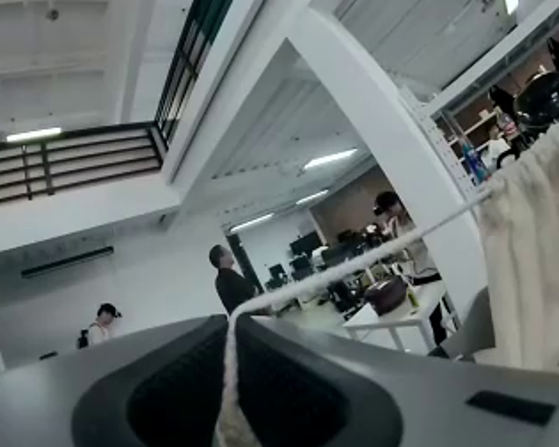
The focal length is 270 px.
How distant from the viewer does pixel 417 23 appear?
2.169 metres

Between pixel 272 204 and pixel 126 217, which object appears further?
pixel 272 204

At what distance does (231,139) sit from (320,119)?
61.51 inches

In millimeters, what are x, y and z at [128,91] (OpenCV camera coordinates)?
(-2530, -2236, 3745)

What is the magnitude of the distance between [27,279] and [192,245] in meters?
2.470

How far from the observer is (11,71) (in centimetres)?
271.7

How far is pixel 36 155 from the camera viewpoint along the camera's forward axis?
2.234m

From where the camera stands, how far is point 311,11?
3.750 ft

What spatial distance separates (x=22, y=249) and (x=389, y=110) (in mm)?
3201

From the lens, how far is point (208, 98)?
1.899 metres

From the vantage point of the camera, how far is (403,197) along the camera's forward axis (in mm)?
1206

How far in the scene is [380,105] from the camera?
1.124 meters

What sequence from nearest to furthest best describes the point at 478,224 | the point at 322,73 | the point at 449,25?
the point at 478,224 < the point at 322,73 < the point at 449,25

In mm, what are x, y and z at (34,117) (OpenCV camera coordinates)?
(-5148, -2131, 3960)

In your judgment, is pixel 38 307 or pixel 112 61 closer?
pixel 38 307

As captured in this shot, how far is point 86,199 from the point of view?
7.792 ft

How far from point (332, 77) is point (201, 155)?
1491mm

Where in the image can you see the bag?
[542,249]
